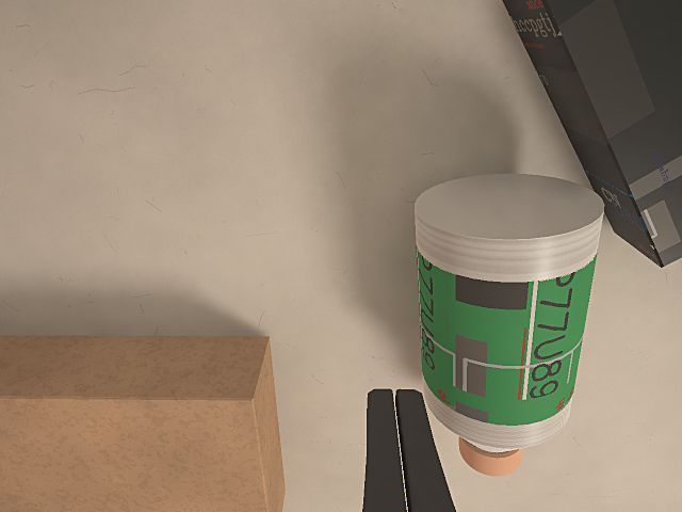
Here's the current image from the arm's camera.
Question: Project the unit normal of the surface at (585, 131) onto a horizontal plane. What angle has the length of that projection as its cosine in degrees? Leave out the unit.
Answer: 0

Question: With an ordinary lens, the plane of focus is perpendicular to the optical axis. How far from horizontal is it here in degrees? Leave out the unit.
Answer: 28

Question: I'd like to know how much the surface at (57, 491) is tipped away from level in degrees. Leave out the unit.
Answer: 0

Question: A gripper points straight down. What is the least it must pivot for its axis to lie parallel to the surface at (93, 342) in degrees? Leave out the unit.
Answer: 0

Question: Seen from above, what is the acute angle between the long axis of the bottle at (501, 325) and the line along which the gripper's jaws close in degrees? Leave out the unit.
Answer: 82

